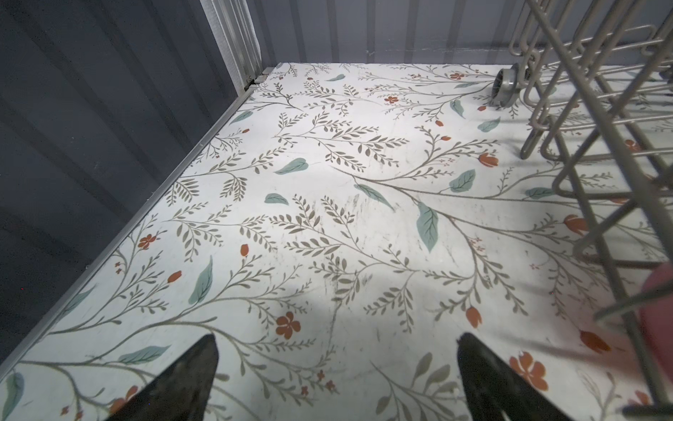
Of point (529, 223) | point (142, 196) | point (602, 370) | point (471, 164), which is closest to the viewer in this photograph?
point (602, 370)

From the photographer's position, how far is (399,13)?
0.33 metres

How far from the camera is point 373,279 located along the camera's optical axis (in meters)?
0.16

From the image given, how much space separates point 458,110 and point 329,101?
14.6 centimetres

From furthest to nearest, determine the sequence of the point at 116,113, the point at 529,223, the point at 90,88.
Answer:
the point at 116,113, the point at 90,88, the point at 529,223

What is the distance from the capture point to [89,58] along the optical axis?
8.87 inches

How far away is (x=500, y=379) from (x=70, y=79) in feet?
1.16

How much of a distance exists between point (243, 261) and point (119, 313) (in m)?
0.08

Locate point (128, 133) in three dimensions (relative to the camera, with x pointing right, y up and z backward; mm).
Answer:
(-229, 79, -266)

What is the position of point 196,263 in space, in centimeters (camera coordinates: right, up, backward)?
(-10.3, -3.7, -17.7)

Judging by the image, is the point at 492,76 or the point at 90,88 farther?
the point at 492,76

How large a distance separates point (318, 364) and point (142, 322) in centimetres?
11.8

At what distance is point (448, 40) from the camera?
334mm

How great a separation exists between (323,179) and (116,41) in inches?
9.90

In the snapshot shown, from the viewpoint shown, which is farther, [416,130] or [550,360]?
[416,130]

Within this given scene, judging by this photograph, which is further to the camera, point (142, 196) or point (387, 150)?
point (142, 196)

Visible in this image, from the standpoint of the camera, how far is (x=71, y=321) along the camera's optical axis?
16.1 centimetres

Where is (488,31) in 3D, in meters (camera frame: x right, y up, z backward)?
(0.198, 0.219, -0.314)

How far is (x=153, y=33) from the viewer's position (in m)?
0.28

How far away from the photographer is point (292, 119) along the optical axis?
27.9cm

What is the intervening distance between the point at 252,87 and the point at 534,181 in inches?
14.25

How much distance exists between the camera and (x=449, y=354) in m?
0.13

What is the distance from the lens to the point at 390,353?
131mm
